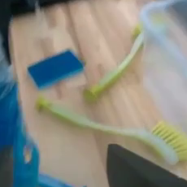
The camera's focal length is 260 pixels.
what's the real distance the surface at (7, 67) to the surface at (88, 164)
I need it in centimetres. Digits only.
26.7
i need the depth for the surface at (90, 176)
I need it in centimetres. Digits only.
40.2
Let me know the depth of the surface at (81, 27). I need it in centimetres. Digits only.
65.1
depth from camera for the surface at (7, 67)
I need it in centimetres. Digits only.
18.9
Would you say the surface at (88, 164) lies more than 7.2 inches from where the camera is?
Yes.
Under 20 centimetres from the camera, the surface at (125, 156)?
Yes.
